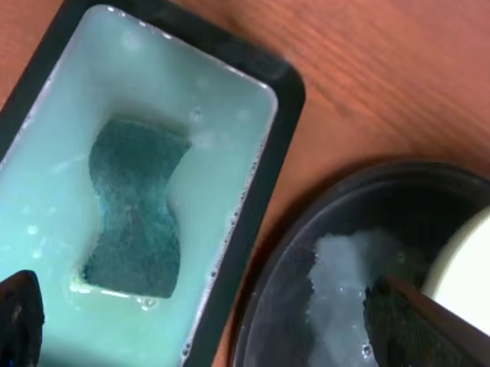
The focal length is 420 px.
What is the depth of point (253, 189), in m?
0.33
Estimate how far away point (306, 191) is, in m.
0.35
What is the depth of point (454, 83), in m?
0.41
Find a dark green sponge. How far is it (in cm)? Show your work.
Position in the image: (138, 151)
Edges: (127, 292), (141, 123)
Size in the image = √((141 - 127)² + (292 - 123)²) = 170 px
Physical size ≈ 11.2 cm
Distance = focal length × physical size / size in the image = 420 × 11.2 / 170 = 27.7 cm
